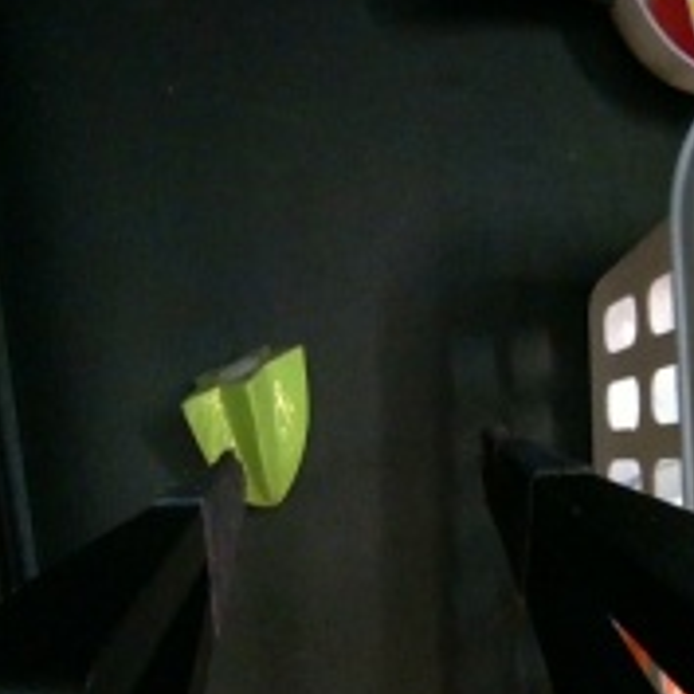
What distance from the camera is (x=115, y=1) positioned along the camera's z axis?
266 millimetres

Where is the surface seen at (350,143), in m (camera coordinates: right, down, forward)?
(0.002, -0.068, 0.274)

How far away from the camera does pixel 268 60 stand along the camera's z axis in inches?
10.71

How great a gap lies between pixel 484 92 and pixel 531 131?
26 millimetres

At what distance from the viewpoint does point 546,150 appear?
0.945 feet

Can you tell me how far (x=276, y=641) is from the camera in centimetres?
25.3

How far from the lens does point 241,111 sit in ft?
0.879

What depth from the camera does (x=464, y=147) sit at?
0.282 meters

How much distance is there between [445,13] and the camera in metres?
0.287

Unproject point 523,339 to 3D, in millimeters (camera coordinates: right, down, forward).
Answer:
(80, -3, 279)

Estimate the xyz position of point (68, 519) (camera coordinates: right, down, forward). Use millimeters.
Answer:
(-112, 52, 244)

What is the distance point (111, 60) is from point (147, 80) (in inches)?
0.64

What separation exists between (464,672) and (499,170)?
0.169 meters

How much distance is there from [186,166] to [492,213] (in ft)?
0.446

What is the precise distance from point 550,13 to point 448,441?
161 mm

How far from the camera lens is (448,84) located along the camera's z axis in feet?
0.930

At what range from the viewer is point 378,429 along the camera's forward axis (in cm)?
26.6

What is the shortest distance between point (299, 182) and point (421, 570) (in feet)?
0.449
